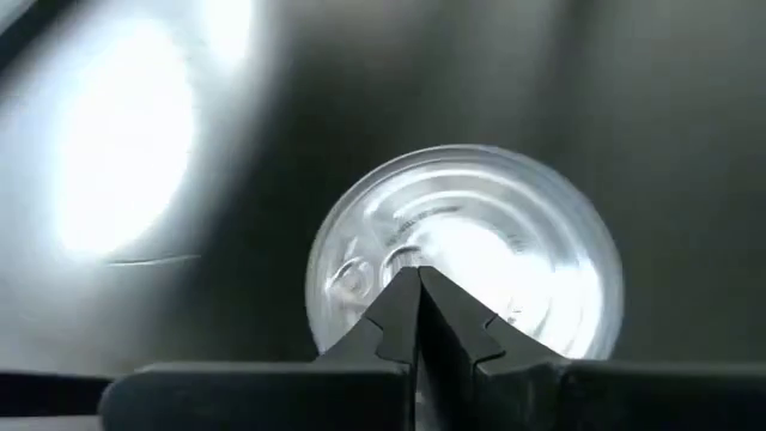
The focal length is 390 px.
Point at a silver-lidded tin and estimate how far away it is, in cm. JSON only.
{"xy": [546, 273], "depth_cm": 13.4}
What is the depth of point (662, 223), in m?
0.13
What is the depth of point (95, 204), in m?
0.19
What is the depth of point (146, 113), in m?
0.21
